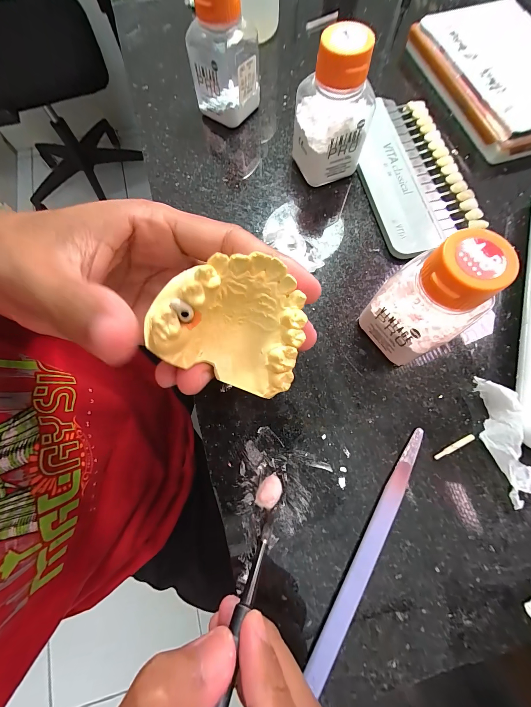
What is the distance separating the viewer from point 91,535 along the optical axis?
0.279 m

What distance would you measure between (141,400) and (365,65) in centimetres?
39.6

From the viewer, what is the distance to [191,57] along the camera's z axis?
0.653 feet

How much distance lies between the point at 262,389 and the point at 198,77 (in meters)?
0.249

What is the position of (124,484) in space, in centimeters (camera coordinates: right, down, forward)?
(-17.2, 16.0, 32.9)

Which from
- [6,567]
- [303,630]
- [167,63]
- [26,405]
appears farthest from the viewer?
[167,63]

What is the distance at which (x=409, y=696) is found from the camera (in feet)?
0.469

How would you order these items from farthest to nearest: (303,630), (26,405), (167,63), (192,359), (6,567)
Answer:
(167,63)
(26,405)
(6,567)
(303,630)
(192,359)

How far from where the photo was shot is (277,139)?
0.219 m

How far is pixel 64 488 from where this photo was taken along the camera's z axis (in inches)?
9.29

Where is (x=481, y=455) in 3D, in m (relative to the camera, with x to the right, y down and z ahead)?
(0.120, 0.057, 0.150)

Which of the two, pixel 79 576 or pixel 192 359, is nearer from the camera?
pixel 192 359

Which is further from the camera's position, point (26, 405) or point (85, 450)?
point (85, 450)

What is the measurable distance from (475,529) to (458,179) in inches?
8.90

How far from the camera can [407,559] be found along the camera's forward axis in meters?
0.137

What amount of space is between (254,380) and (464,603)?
0.152 meters

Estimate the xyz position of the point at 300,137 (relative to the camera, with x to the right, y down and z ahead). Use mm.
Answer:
(24, -148, 184)

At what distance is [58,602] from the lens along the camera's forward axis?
24.3cm

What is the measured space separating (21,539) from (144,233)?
9.23 inches

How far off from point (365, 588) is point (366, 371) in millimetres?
110

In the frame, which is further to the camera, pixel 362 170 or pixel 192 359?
pixel 362 170

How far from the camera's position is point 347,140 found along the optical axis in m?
0.175

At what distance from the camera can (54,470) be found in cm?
22.6
